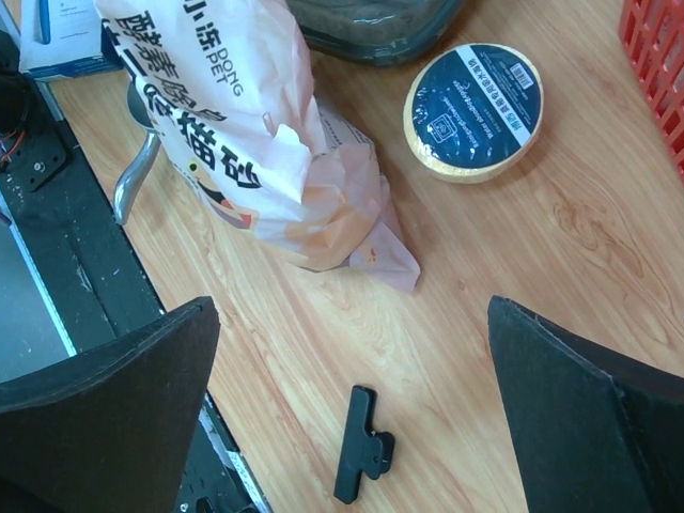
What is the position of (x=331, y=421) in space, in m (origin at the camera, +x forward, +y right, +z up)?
(0.413, -0.009, -0.148)

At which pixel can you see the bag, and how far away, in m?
[226,107], 0.263 m

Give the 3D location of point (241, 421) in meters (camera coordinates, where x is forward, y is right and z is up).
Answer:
(0.441, -0.097, -0.158)

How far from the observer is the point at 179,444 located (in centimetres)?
12.0

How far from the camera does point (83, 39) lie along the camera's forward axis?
47.5 cm

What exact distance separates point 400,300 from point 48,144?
1.414ft

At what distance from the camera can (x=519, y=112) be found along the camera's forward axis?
1.096 feet

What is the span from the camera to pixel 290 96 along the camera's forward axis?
0.264 meters

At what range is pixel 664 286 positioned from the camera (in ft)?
1.099

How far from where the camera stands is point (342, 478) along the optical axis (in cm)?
40.0

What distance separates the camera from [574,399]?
0.090m

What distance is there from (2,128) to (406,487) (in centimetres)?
56.2

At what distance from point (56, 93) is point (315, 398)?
454 mm

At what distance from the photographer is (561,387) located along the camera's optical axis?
9.6 centimetres

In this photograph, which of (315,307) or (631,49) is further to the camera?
(315,307)

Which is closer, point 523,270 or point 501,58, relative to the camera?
point 501,58

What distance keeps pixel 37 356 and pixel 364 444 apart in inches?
15.13

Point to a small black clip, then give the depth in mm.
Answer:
(363, 442), 390 mm

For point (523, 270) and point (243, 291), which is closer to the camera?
point (523, 270)
